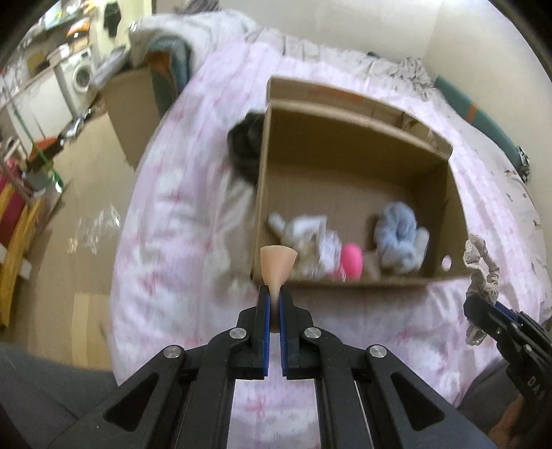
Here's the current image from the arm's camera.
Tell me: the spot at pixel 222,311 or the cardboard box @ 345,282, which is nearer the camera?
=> The cardboard box @ 345,282
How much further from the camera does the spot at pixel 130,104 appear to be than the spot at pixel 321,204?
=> 25.7 cm
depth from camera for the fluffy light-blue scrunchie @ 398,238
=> 26.0 cm
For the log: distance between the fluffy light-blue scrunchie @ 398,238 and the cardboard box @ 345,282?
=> 15.5 cm
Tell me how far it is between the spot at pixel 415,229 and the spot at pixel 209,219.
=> 29.3 cm
